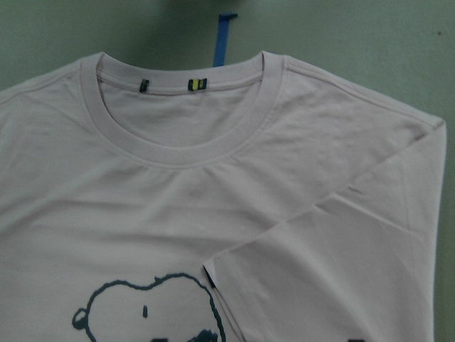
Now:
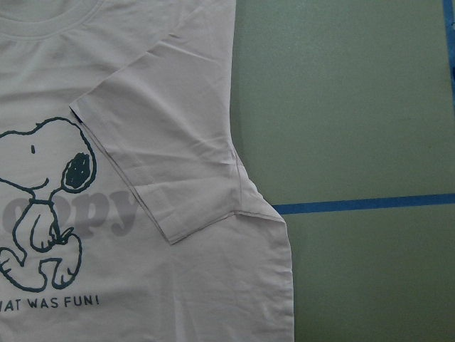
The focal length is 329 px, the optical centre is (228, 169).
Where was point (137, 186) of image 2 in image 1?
out of view
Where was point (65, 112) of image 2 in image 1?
[194, 269]
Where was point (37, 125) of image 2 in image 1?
[156, 279]
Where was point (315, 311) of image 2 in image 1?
out of view
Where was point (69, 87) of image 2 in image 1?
[204, 237]
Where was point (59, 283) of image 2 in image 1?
out of view
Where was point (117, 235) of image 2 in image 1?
out of view
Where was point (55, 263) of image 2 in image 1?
out of view
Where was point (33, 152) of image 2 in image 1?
[145, 316]
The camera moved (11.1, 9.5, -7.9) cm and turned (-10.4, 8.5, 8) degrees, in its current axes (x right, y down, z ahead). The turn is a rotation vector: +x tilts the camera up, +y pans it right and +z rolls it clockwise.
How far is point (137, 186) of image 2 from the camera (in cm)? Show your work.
In image 1: out of view, so can't triangulate
Depth ≈ 32.8 cm
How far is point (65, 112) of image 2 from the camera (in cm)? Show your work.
In image 1: (194, 269)
Lens distortion: small
Corrected for the turn = (194, 269) rotated by (10.4, -8.5, -8) degrees = (156, 215)
Shift in y = 215 − 112 = 103 px
Pixels from centre = 215 − 169 = 46 px
Depth = (focal length × move down − pixels from centre × move ahead) ÷ shift = (329 × 9.5 − 46 × (-7.9)) ÷ 103 = (3125.5 − (-363.4)) ÷ 103 = 3488.9 ÷ 103 = 33.9 cm
